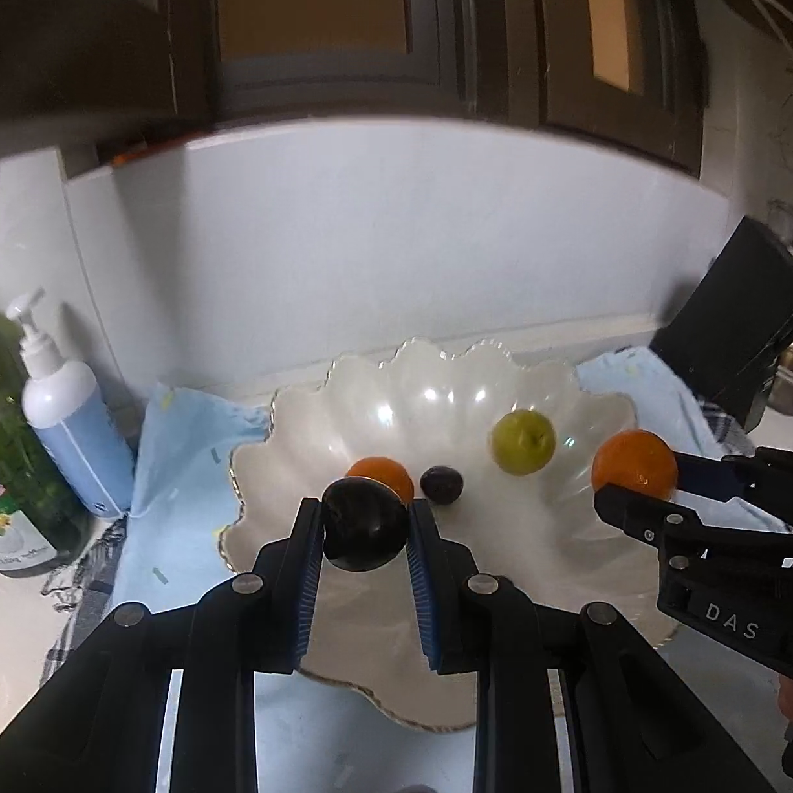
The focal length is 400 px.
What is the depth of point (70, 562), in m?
0.229
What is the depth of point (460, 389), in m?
0.318
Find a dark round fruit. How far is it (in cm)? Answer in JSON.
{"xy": [363, 513], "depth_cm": 10.8}
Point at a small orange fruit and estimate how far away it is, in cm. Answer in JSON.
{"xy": [636, 460], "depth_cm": 14.8}
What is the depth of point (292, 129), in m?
0.209
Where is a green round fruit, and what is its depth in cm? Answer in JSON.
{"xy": [524, 434], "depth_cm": 26.2}
